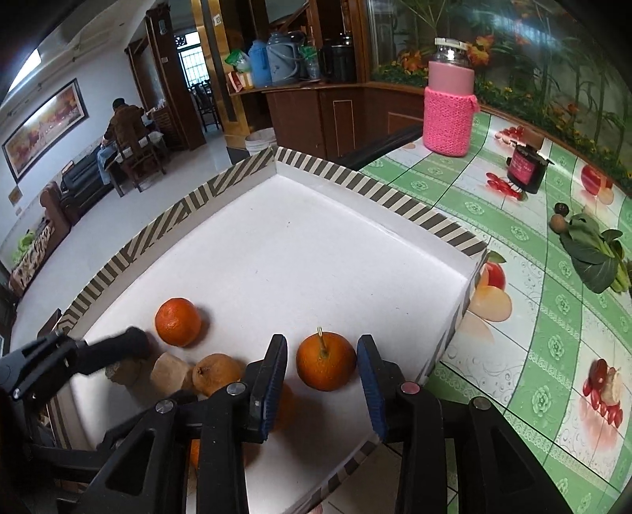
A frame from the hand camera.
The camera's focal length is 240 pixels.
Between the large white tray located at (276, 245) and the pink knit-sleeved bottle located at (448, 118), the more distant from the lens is the pink knit-sleeved bottle.
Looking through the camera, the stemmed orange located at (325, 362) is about 114 mm away.
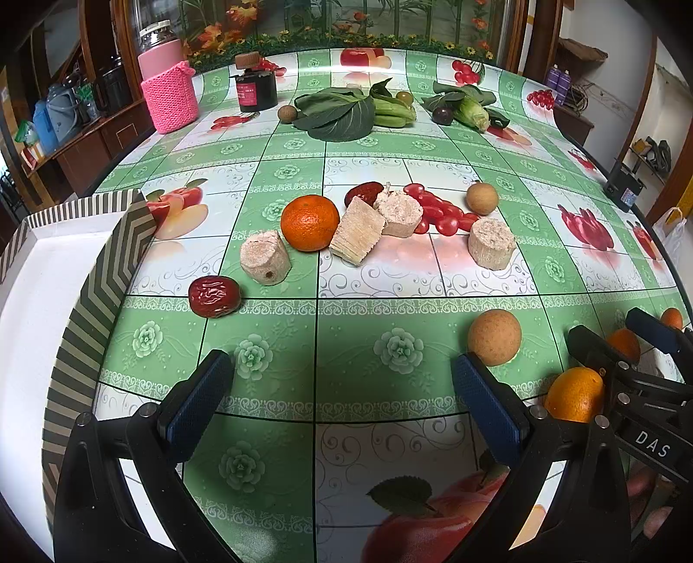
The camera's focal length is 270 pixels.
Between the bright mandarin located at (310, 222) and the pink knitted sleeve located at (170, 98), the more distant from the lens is the pink knitted sleeve.
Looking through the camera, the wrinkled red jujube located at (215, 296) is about 118 mm away.
